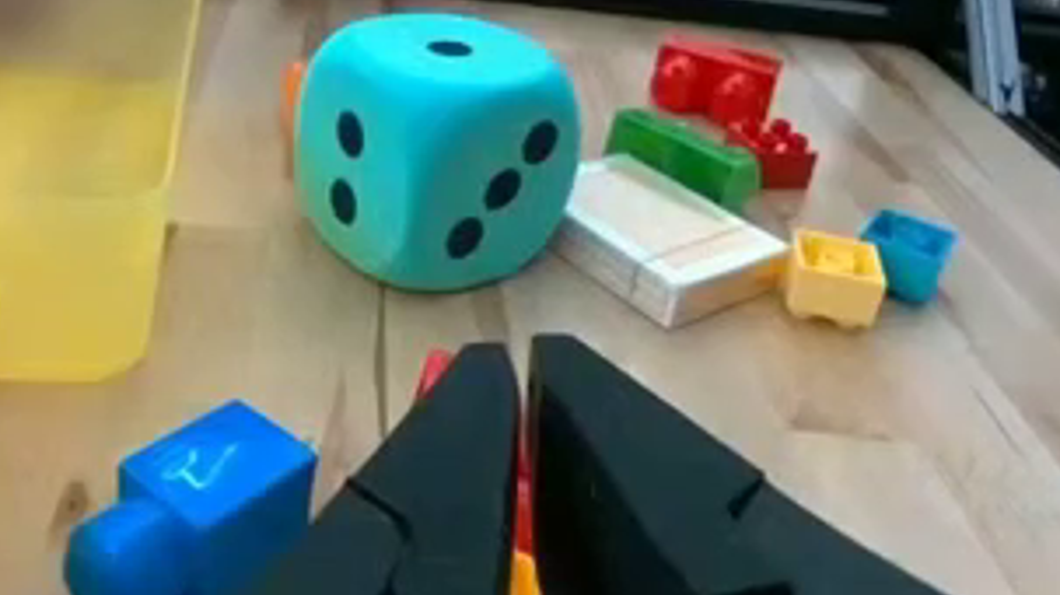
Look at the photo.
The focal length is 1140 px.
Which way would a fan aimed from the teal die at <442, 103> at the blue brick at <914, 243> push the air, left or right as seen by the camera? Right.
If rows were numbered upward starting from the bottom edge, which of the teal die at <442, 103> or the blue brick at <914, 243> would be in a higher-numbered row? The teal die.
